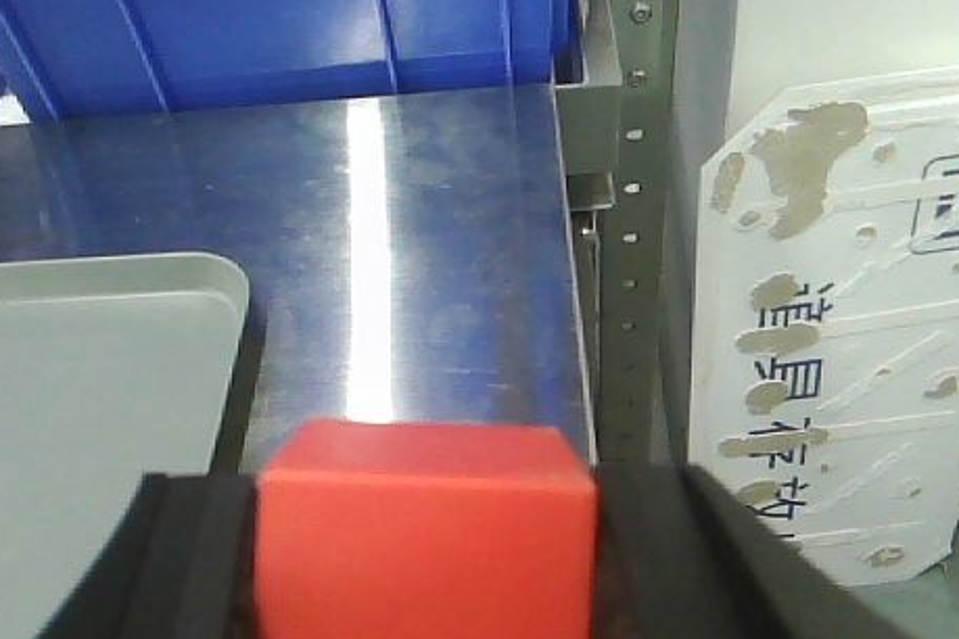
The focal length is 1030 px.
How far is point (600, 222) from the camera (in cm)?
80.9
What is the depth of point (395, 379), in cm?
41.5
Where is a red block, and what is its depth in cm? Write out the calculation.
Location: (423, 581)
Opposite edges: (258, 606), (588, 615)
Span in the image = √((588 - 258)² + (615 - 606)²) = 330 px
Physical span ≈ 3.2 cm
Distance = focal length · physical span / span in the image = 1030 · 3.2 / 330 = 10.0 cm
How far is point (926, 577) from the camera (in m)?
1.210
